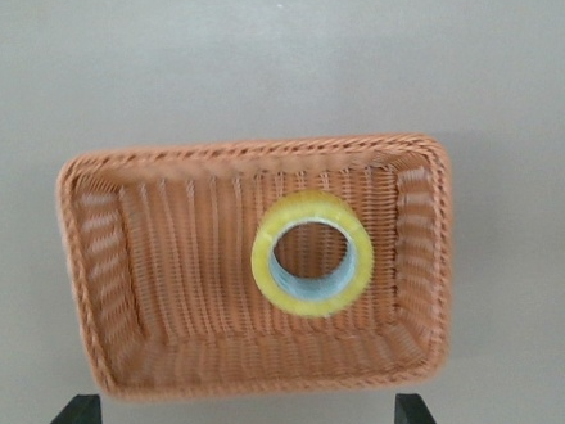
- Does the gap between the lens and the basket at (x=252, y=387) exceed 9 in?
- Yes.
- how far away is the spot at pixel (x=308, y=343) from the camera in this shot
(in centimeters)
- Approximately 51.7 cm.
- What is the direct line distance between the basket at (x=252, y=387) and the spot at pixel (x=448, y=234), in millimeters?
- roughly 234 mm
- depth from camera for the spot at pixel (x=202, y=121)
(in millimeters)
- The depth is 476 mm.
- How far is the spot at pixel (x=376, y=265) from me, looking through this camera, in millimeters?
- It's roughly 514 mm from the lens.
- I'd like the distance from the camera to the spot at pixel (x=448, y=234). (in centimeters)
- Somewhere near 44.5 cm.
